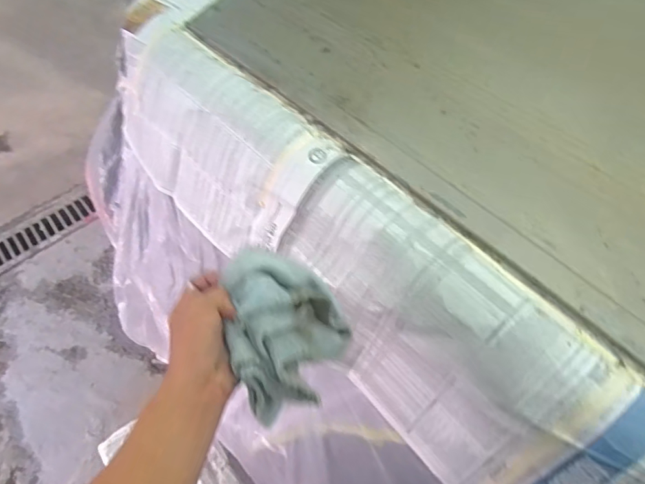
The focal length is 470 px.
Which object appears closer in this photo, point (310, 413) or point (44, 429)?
point (310, 413)

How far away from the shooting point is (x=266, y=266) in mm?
476

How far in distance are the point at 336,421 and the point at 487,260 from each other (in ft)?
1.257

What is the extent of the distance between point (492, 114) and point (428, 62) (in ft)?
0.548

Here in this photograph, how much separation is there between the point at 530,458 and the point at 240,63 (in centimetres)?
75.4

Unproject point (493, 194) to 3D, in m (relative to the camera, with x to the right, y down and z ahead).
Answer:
(0.233, -0.065, 0.639)

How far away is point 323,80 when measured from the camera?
0.789m

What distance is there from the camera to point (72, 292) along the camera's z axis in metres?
2.337

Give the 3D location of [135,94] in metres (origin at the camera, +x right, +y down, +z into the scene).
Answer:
(-0.379, -0.298, 0.947)

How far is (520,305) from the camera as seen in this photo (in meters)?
0.542

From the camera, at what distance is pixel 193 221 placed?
2.953 ft

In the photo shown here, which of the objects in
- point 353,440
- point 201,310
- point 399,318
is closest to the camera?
point 201,310

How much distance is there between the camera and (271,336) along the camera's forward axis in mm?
431

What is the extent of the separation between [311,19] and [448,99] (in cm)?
33.0

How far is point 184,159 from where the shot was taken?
87.1 centimetres

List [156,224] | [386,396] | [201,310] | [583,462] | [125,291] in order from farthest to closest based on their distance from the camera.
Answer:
[125,291] > [156,224] > [386,396] > [583,462] > [201,310]

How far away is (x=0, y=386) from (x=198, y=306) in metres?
2.182

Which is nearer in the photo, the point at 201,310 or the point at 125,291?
the point at 201,310

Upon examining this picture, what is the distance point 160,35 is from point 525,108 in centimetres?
69.3

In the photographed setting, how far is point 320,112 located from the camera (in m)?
0.753

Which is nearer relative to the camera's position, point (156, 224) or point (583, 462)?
point (583, 462)

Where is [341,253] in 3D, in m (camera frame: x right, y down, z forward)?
(0.026, 0.017, 0.655)

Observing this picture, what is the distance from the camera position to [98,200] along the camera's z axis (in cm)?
119.1
